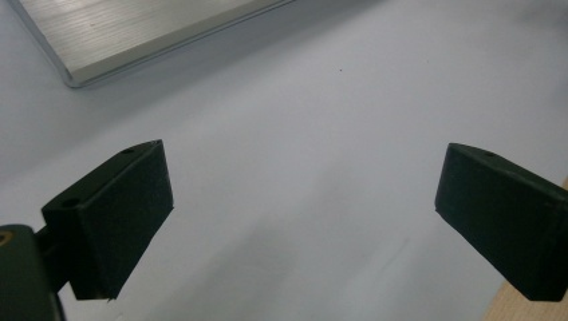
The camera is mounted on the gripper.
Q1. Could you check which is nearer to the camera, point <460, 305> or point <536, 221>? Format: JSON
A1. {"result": "point <536, 221>"}

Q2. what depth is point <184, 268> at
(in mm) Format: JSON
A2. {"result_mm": 135}

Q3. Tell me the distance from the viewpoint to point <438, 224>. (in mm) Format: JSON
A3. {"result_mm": 158}

